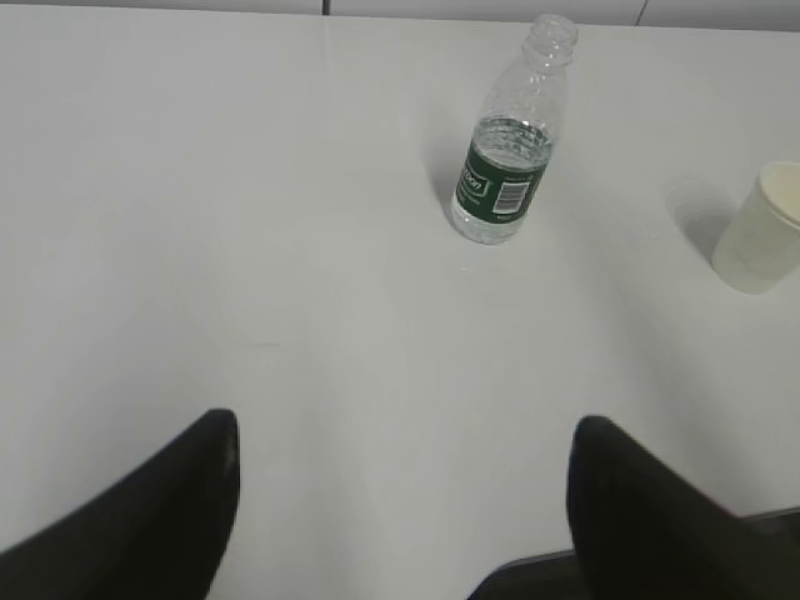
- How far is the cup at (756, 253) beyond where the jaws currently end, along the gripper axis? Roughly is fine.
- 13 inches forward.
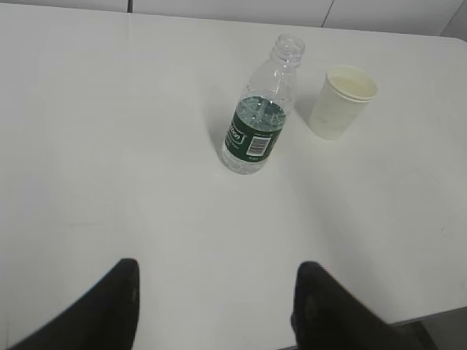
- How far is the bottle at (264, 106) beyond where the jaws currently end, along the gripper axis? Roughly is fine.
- 12 inches forward.
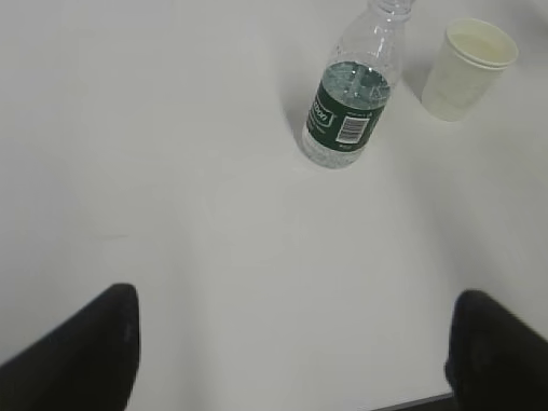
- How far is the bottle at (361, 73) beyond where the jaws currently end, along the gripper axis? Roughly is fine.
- 12 inches forward.
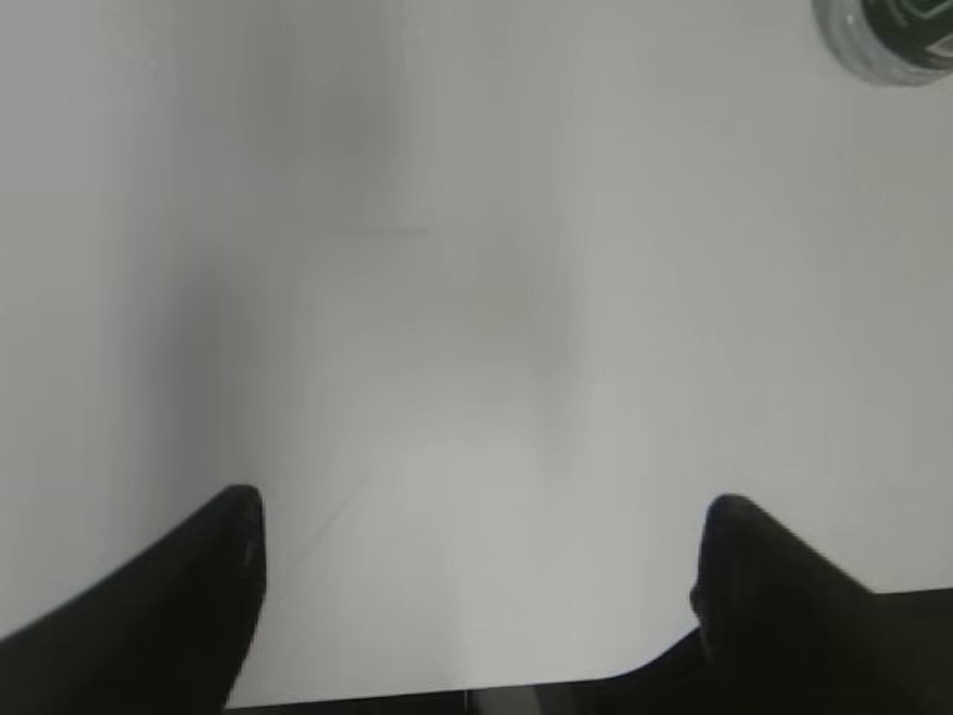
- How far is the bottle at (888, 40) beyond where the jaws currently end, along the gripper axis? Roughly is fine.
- 7 inches forward.
